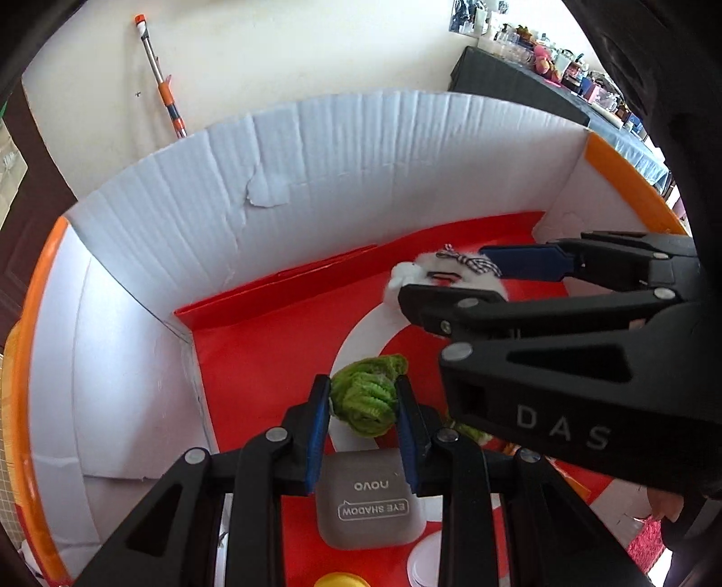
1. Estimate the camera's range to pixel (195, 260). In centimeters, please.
Pixel (195, 260) sits about 10.5 centimeters away.
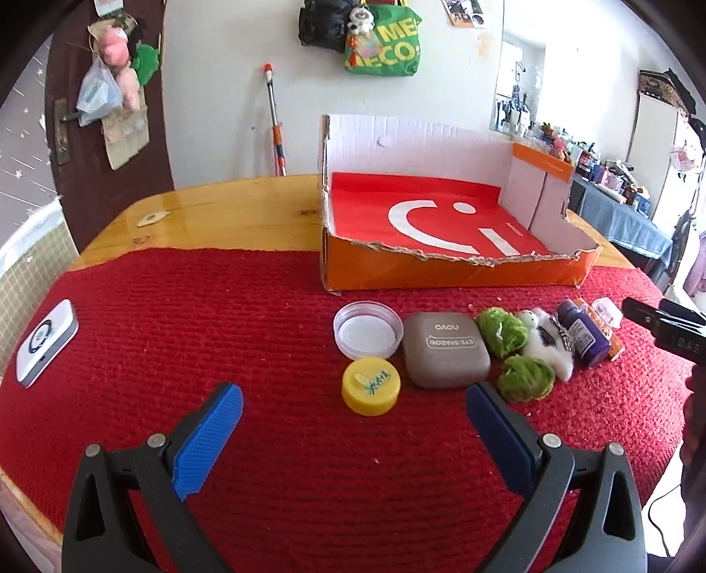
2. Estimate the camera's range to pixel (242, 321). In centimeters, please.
Pixel (242, 321) sits about 17.1 centimeters away.
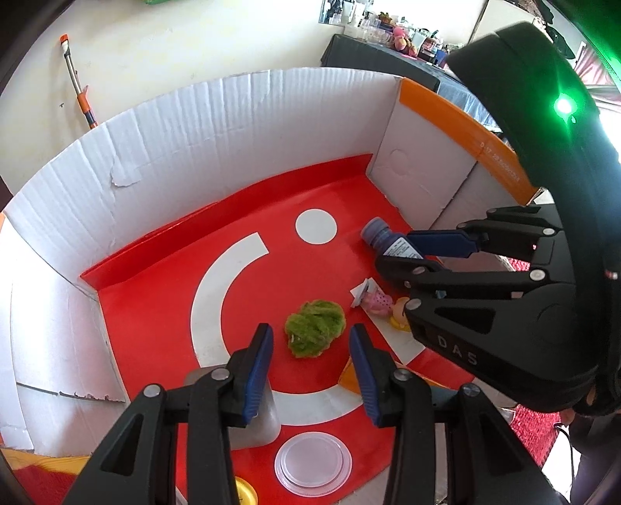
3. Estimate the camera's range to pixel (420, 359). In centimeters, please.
Pixel (420, 359) sits about 14.3 centimeters away.
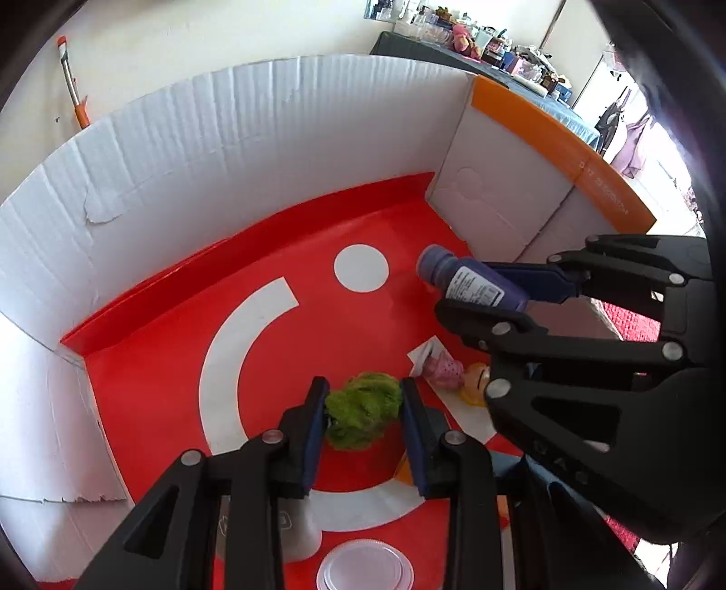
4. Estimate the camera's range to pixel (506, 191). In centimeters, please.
Pixel (506, 191) sits about 14.2 centimeters away.
